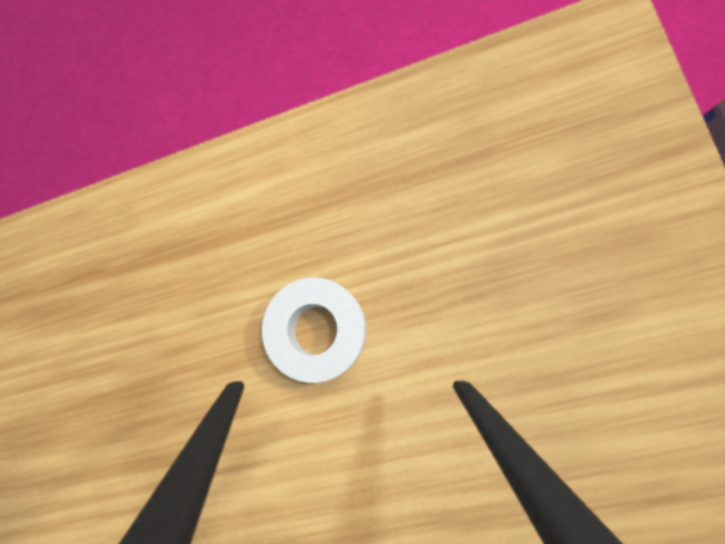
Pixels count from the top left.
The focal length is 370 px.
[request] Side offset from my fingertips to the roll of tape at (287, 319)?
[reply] left by 3.1cm
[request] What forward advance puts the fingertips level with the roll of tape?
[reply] 9.6cm
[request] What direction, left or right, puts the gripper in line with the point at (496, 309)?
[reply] right
